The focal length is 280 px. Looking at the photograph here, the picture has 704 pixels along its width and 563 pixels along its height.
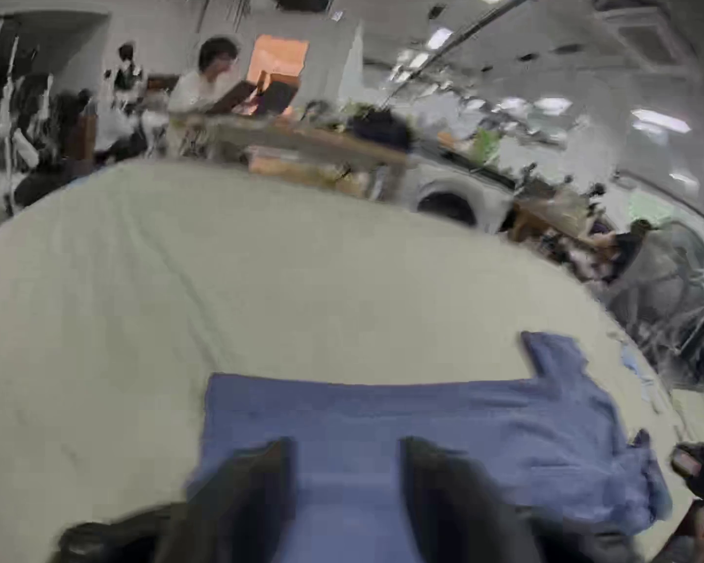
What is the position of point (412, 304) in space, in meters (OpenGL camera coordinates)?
(0.094, -0.035, -0.431)

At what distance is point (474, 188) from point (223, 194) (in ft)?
3.70

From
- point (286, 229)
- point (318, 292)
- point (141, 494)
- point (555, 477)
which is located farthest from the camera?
point (286, 229)

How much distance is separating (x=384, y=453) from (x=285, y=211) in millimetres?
549

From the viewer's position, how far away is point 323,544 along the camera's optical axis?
0.435ft

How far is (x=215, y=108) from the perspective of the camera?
87.2cm

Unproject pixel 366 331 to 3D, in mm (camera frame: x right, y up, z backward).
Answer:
(19, -63, -344)

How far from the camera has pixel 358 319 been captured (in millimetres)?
361

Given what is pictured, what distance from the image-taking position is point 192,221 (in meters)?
0.46

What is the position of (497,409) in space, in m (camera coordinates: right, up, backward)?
(0.177, -0.148, -0.280)

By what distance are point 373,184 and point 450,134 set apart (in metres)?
0.55

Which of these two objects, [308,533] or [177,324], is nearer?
[308,533]

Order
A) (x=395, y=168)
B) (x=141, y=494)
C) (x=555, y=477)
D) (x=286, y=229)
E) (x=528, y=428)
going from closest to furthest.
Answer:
(x=141, y=494) → (x=555, y=477) → (x=528, y=428) → (x=286, y=229) → (x=395, y=168)

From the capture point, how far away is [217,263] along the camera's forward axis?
373 mm

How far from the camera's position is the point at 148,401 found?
0.18 meters

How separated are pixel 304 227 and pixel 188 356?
0.39m

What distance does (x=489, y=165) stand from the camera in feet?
3.96

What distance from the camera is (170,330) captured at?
0.25 metres

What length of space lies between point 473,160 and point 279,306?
4.095ft

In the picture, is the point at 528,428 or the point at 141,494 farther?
the point at 528,428

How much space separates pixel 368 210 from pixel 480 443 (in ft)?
2.30

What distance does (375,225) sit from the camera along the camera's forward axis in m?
0.71

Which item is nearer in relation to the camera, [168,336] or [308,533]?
[308,533]
